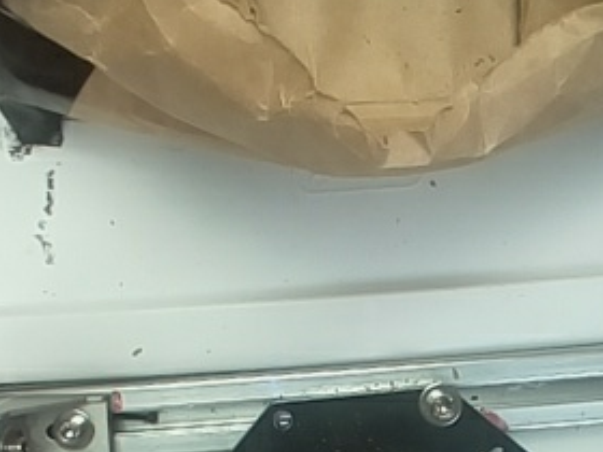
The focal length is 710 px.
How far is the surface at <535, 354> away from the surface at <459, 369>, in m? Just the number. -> 0.029
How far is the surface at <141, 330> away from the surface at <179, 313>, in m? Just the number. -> 0.016
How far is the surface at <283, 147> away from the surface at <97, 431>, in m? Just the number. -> 0.150
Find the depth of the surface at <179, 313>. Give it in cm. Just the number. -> 27.0
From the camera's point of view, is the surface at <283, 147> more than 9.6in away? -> no
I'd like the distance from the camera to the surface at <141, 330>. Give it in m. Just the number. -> 0.269
